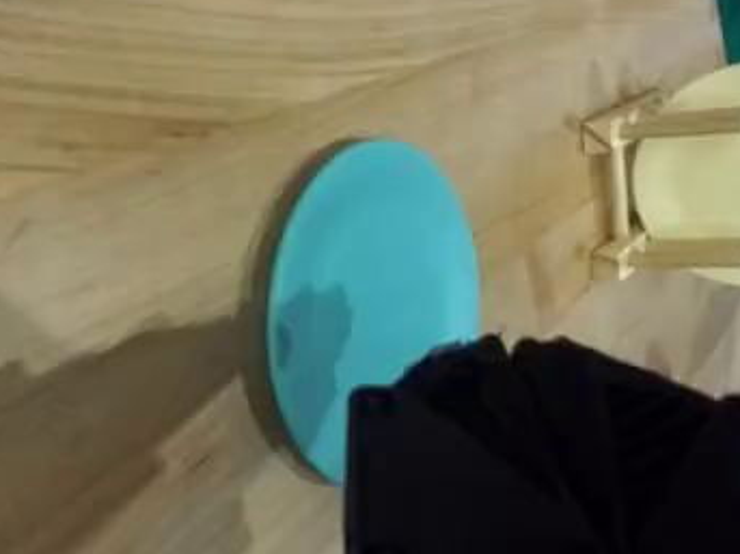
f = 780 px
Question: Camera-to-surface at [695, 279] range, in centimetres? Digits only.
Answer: 57.7

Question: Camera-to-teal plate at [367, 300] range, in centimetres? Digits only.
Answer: 25.8

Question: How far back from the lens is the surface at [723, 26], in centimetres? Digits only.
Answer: 60.3

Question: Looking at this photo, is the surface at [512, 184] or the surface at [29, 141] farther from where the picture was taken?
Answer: surface at [512, 184]

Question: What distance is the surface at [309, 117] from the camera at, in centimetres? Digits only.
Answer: 23.8

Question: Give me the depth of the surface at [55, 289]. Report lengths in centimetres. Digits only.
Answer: 17.1

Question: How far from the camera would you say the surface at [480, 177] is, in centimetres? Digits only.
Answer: 32.3

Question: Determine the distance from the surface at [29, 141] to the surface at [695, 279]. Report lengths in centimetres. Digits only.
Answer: 51.4

